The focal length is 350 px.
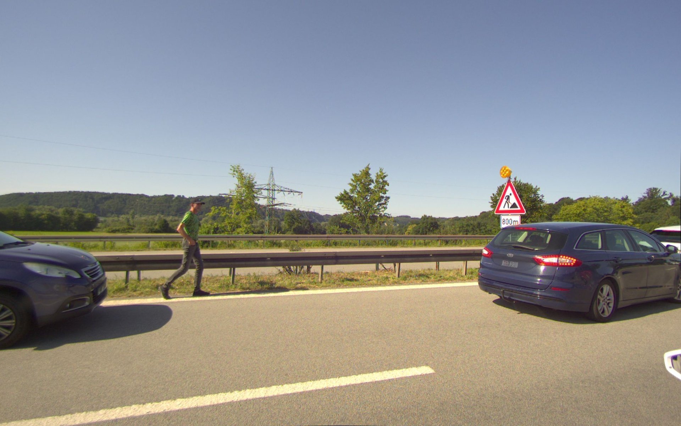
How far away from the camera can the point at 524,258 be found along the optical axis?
5.47 metres

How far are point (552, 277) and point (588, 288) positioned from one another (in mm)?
617

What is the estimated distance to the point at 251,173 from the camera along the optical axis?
25.0m

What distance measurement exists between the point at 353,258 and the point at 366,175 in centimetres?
2300

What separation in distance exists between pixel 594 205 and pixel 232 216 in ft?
134

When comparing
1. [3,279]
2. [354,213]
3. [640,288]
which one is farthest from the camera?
[354,213]

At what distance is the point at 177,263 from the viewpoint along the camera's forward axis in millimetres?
6207

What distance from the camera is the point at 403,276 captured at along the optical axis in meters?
8.38

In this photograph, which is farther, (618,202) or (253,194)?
(618,202)

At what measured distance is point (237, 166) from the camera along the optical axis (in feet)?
81.8

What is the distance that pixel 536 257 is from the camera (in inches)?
208

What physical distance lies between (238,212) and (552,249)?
20642mm

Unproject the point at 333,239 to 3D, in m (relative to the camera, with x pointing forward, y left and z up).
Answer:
(24.80, 0.67, -1.62)

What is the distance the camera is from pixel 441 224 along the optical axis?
28326mm

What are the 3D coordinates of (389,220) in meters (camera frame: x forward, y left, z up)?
(26.92, -3.60, -0.38)

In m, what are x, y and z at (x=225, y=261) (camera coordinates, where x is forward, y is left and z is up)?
(7.12, 2.39, -0.91)

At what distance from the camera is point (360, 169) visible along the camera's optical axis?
29418 mm

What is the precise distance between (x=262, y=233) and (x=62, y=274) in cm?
1622

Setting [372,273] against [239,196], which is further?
[239,196]

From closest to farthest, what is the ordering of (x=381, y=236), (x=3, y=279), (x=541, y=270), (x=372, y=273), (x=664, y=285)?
(x=3, y=279) < (x=541, y=270) < (x=664, y=285) < (x=372, y=273) < (x=381, y=236)

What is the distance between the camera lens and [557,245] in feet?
17.3

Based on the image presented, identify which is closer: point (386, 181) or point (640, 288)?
point (640, 288)

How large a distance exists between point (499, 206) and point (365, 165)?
19768 millimetres
